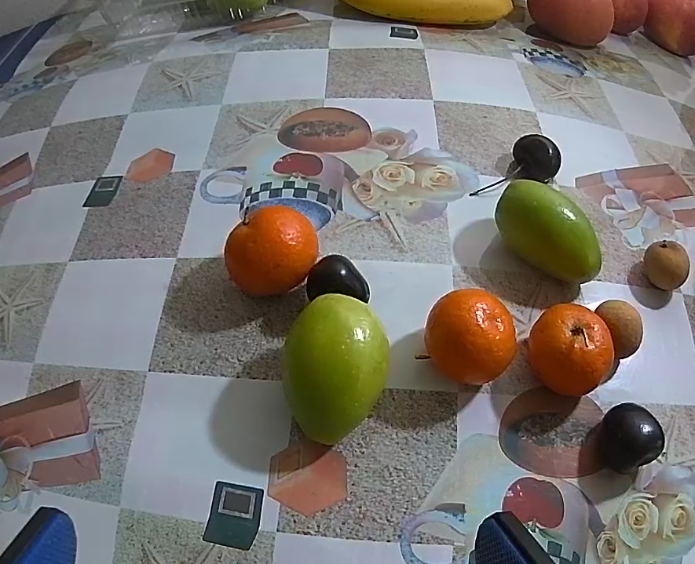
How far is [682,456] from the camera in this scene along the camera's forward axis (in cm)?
17.2

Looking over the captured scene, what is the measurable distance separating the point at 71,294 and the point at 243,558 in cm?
16.0

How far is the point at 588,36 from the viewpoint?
324 millimetres

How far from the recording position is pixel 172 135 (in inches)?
11.12

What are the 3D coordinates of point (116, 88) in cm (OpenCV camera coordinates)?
(-16.5, -15.5, 31.6)

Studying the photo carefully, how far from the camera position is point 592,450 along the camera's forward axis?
17.6 cm

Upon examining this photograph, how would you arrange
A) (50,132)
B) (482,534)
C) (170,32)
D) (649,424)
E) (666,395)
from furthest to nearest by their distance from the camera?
(170,32) > (50,132) > (666,395) > (649,424) > (482,534)

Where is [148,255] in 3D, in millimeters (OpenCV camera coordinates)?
(-100, -16, 233)

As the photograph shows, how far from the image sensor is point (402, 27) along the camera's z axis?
0.347m

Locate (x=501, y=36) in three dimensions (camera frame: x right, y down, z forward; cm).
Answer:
(12.8, -20.0, 34.0)

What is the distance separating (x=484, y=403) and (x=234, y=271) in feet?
0.384

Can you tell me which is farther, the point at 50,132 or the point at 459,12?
the point at 459,12

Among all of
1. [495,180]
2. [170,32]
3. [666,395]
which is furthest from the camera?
[170,32]

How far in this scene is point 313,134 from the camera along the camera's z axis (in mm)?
275

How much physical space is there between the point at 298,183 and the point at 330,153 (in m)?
0.029

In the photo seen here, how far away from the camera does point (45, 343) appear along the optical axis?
8.14 inches

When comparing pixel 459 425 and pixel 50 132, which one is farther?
pixel 50 132

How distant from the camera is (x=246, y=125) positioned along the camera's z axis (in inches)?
11.12

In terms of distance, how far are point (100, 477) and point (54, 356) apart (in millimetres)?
70

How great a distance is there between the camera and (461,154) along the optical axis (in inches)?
10.43

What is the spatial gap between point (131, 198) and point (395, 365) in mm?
175

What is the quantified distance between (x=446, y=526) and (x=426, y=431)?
0.039 m
